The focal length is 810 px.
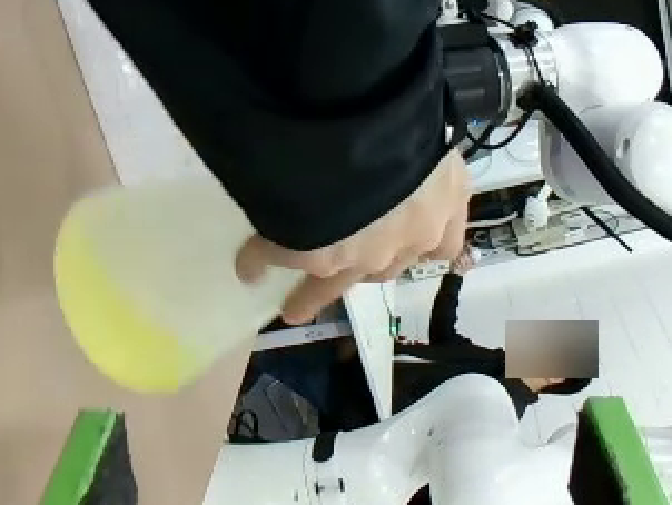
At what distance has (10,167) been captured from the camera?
469mm

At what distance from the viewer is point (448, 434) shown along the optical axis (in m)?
0.877

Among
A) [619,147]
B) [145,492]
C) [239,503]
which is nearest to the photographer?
[145,492]

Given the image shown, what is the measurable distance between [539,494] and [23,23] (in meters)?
0.664

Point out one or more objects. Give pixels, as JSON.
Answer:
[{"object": "flask", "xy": [150, 292]}]

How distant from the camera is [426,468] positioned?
35.24 inches

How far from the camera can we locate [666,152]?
2.095ft

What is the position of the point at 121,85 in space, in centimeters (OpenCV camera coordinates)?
(-17.0, -13.0, 60.9)

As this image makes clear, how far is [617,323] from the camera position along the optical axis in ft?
13.985

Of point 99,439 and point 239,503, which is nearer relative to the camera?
point 99,439

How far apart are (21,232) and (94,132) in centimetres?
15.5

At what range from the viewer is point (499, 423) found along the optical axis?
879 mm

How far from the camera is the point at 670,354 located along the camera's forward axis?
3898 millimetres

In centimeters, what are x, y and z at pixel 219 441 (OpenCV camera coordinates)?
(-10.6, 17.2, 71.1)

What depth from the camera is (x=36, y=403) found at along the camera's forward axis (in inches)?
17.55

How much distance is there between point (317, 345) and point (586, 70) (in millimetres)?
1822

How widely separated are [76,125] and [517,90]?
0.379 metres

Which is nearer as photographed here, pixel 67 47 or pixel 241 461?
pixel 67 47
